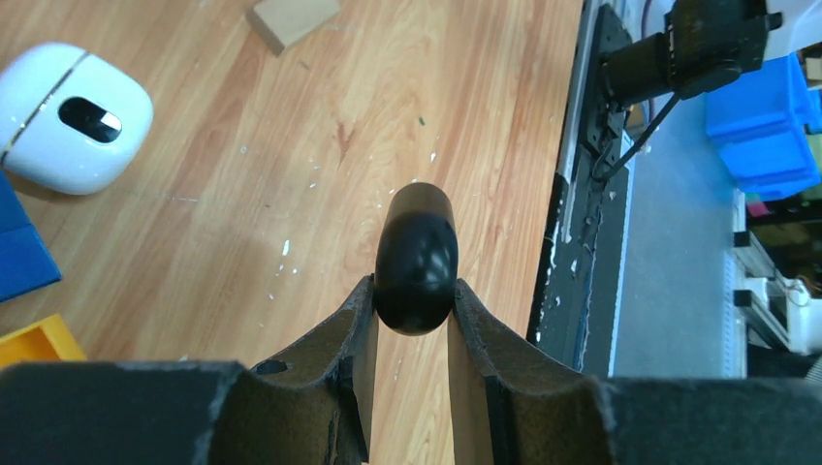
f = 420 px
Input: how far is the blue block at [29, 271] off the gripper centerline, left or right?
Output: Left: 0.125 m.
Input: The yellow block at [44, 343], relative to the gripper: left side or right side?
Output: Left.
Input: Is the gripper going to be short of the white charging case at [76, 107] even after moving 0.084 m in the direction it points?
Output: No.
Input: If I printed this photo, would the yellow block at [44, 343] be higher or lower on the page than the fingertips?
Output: Lower.
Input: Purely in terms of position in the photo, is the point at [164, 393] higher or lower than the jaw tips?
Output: Lower.
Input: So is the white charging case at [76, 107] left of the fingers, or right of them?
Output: Left.
